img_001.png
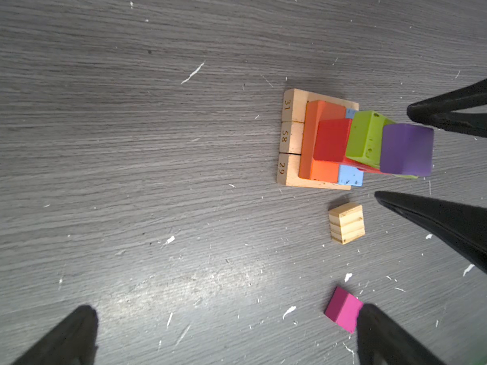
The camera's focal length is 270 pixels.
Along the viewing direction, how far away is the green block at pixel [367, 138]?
Roughly 0.17 meters from the viewpoint.
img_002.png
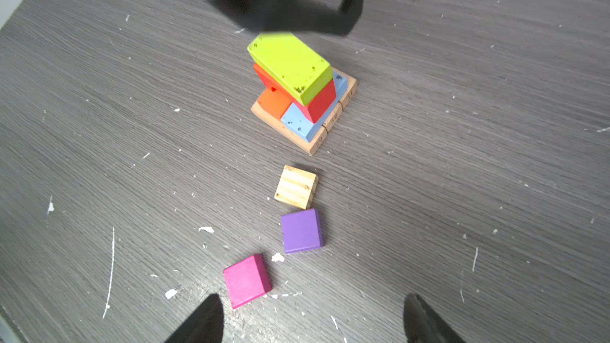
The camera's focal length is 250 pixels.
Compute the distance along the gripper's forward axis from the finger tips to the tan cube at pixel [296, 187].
It's 0.12 meters.
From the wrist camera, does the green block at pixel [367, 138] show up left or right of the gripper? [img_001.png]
Right.
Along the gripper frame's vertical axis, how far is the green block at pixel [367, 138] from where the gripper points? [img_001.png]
That's 0.03 meters up, gripper frame.
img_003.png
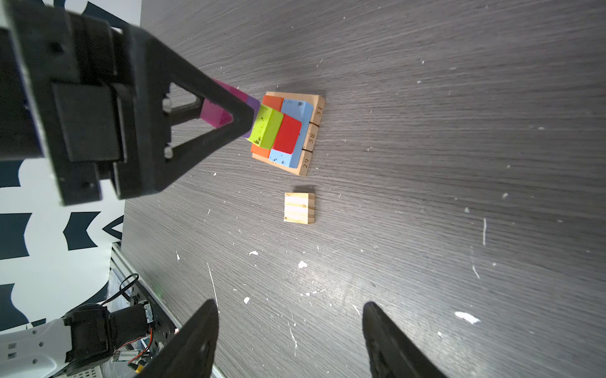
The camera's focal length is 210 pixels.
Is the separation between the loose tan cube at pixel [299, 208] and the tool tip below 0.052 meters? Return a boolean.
False
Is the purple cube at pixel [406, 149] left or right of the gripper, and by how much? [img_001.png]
Close to 0.12 meters to the right.
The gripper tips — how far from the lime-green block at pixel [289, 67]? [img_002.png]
I estimate 0.14 meters.
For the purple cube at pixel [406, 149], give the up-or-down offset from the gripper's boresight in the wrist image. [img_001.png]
0.02 meters up in the tool frame.
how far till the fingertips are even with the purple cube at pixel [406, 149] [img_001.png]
Something like 0.09 meters.
